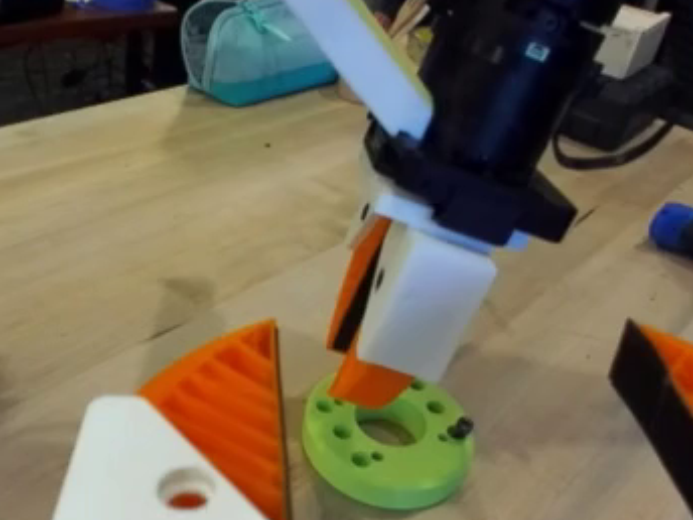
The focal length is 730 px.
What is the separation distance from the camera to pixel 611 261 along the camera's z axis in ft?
1.981

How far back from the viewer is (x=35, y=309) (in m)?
0.439

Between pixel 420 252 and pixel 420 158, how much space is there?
0.032 m

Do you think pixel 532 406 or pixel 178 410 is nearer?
pixel 178 410

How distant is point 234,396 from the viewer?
0.444ft

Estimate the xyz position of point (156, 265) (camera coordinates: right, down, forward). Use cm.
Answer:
(-13.2, 0.3, 50.1)

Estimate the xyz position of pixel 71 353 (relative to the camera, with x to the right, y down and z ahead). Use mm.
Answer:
(-160, 54, 412)

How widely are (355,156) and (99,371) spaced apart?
37.1cm

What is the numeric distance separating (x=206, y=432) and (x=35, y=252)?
41.2cm

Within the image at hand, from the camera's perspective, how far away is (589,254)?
605mm

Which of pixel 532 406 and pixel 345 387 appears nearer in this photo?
pixel 345 387

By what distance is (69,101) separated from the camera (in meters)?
2.485

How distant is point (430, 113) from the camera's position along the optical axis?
0.265 m

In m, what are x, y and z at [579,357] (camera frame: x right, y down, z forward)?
(0.149, 0.064, 0.487)

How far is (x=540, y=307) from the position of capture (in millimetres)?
531

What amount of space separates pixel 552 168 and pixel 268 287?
37.1cm

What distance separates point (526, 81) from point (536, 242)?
0.366 metres

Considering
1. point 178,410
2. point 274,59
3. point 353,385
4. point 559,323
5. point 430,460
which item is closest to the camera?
point 178,410

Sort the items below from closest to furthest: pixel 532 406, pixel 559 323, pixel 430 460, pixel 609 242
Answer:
pixel 430 460, pixel 532 406, pixel 559 323, pixel 609 242

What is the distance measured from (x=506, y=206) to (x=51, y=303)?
1.009ft

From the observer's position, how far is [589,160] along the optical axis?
75.5 cm

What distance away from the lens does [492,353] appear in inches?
18.76

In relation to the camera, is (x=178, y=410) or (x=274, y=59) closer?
(x=178, y=410)
